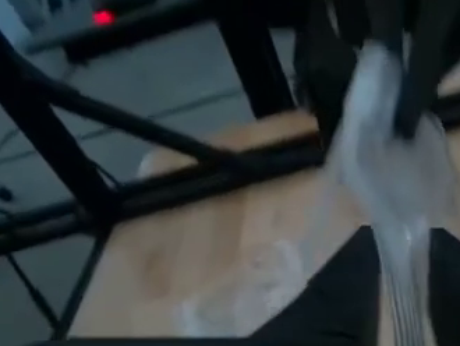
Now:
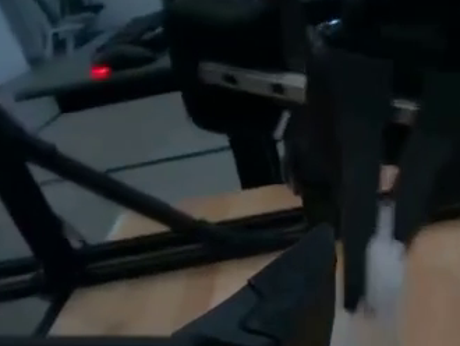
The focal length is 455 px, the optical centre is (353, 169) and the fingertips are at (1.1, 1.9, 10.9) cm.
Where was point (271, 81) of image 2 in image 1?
out of view
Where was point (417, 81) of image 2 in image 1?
out of view
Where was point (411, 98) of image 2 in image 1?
out of view
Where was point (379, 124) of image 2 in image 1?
out of view
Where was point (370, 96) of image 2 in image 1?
out of view
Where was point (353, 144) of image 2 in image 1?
[378, 6]
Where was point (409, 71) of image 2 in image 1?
out of view
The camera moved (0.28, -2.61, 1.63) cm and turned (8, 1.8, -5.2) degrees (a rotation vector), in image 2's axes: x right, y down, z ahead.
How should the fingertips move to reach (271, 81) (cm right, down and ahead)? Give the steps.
Match in image 1: out of view, so can't triangulate
Estimated depth ≈ 17.7 cm
Right of the camera = (x - centre x) · depth / focal length = (271 - 353) · 17.7 / 455 = -3.2 cm
Down from the camera = (y - centre y) · depth / focal length = (81 - 169) · 17.7 / 455 = -3.4 cm
From the fingertips = (right, down, depth) - fingertips = (-3.2, -3.4, 17.7) - (1.1, 1.9, 10.9) = (-4.3, -5.3, 6.8) cm
Would closing now pinch that exact spot? no
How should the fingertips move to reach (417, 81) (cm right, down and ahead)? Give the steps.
Match in image 1: out of view, so can't triangulate
Estimated depth ≈ 17.2 cm
Right of the camera = (x - centre x) · depth / focal length = (417 - 353) · 17.2 / 455 = 2.4 cm
Down from the camera = (y - centre y) · depth / focal length = (81 - 169) · 17.2 / 455 = -3.3 cm
From the fingertips = (right, down, depth) - fingertips = (2.4, -3.3, 17.2) - (1.1, 1.9, 10.9) = (1.3, -5.2, 6.3) cm
Would closing now pinch that exact spot? no
